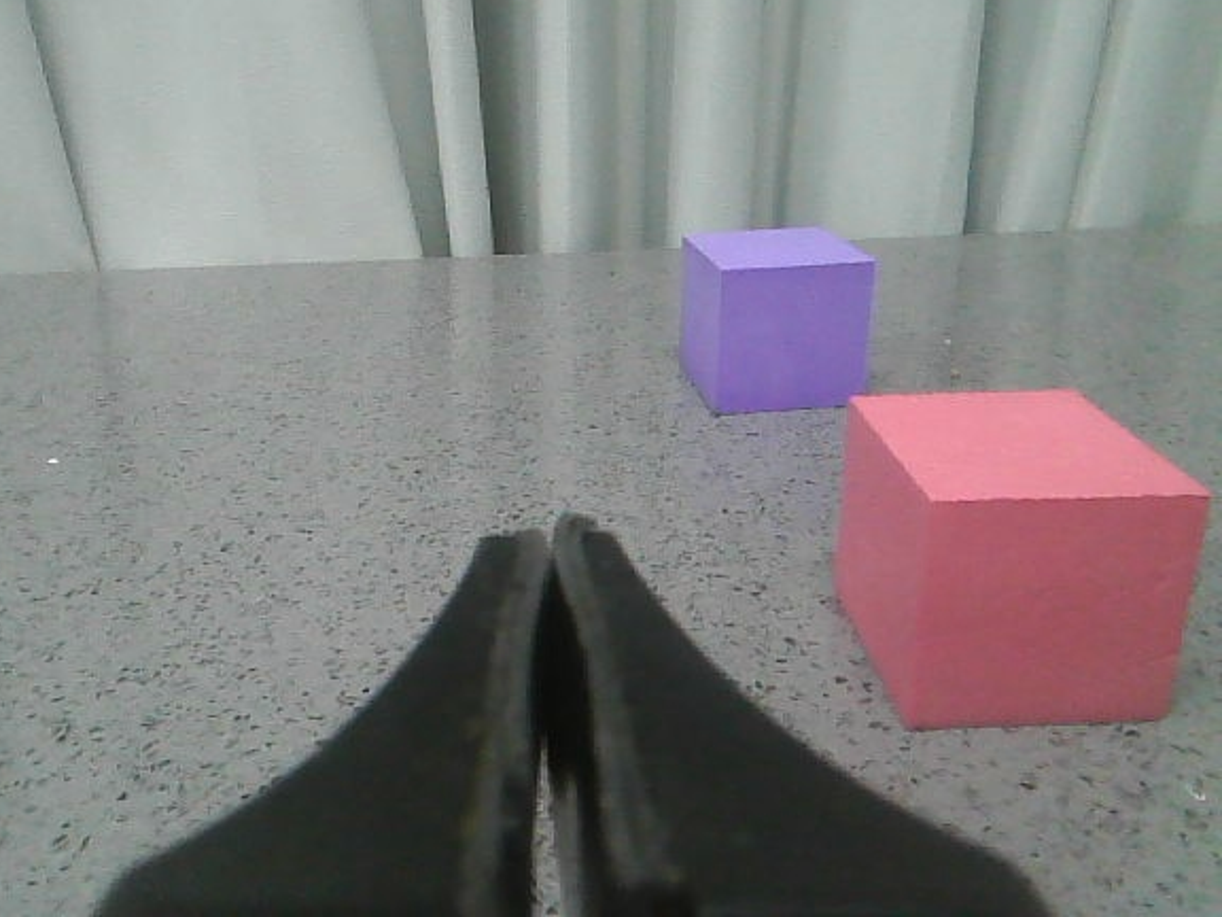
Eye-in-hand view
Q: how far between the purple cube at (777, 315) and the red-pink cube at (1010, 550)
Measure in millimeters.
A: around 185 millimeters
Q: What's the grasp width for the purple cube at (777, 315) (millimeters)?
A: around 79 millimeters
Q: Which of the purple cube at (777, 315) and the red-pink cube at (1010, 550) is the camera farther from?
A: the purple cube
